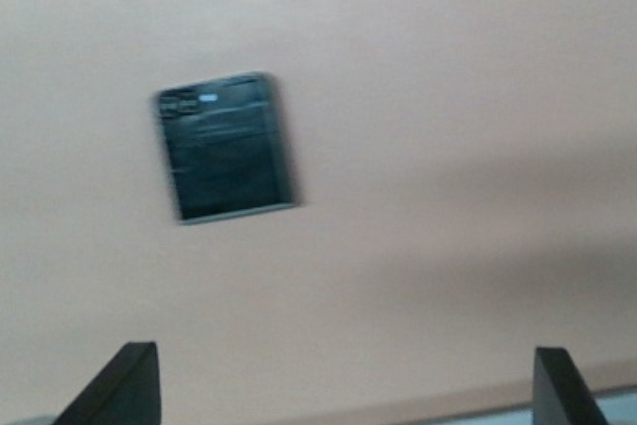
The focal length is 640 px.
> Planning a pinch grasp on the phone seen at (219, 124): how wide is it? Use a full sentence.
For the phone seen at (219, 124), the width is 7.5 cm.
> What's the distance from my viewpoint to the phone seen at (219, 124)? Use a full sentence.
The depth at the phone seen at (219, 124) is 39.1 cm.
